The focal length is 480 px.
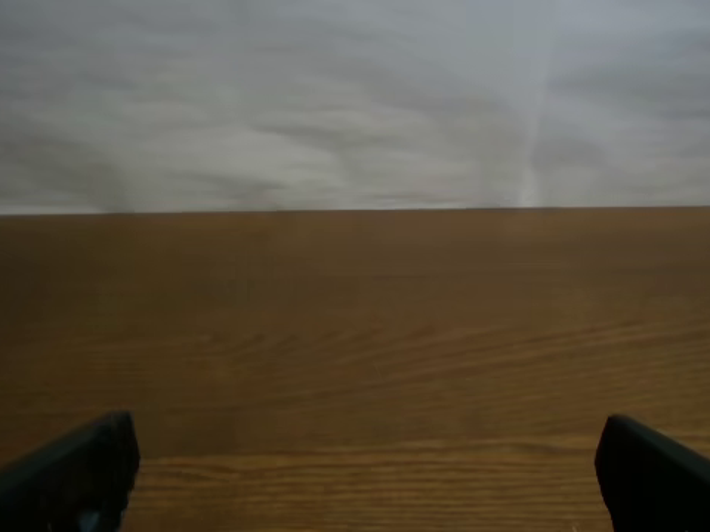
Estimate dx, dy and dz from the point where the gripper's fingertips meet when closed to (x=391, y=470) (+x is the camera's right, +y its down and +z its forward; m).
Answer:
(0.021, 0.090, 0.198)

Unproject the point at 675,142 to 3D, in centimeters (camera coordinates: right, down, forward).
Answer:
(42.8, -16.5, 63.0)

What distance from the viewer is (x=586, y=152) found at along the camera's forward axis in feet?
2.074

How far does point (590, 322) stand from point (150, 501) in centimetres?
37.4

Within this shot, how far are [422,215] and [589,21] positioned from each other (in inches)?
11.79

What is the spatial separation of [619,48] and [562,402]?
45.9 centimetres

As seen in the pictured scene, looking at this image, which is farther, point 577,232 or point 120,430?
point 577,232

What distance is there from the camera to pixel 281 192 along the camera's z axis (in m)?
0.643

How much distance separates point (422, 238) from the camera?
1.901 ft

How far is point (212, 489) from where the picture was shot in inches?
11.16

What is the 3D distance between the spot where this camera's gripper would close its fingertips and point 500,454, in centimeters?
24.2

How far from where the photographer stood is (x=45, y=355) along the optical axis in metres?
0.389

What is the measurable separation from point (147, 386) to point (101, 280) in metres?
0.185

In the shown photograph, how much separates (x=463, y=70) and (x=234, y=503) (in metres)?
0.519

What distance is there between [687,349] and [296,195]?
0.466 metres

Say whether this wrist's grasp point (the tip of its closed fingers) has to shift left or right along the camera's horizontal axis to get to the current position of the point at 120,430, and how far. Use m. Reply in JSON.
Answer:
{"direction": "left", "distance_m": 0.048}

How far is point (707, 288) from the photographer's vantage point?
479 mm

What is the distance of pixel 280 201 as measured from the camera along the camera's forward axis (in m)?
0.649

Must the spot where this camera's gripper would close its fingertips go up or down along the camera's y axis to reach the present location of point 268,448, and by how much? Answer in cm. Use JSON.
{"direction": "down", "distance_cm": 8.2}

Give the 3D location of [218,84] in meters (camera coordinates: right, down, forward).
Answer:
(-0.162, -0.216, 0.571)

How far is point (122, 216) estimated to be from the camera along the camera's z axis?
0.635 m

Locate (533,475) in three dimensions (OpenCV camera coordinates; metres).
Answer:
(0.109, 0.128, 0.290)

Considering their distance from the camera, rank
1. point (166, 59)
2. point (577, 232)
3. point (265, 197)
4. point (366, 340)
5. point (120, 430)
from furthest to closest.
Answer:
point (265, 197)
point (577, 232)
point (166, 59)
point (366, 340)
point (120, 430)

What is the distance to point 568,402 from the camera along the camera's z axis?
0.342 m

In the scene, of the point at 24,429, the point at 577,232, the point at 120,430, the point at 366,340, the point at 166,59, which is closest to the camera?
the point at 120,430

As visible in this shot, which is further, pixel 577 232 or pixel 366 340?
pixel 577 232
